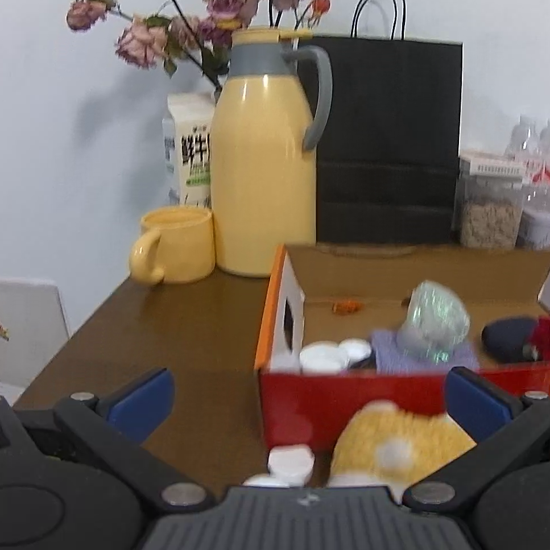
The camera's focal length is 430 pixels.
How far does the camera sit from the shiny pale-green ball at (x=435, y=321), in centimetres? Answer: around 33.4 cm
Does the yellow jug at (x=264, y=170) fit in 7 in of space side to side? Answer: yes
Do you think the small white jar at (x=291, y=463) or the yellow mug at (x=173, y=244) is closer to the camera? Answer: the small white jar
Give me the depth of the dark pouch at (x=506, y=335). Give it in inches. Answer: around 13.8 in
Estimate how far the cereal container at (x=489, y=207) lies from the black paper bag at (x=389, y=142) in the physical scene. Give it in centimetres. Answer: around 18.8 cm
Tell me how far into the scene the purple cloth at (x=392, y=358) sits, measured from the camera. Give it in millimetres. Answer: around 345 mm
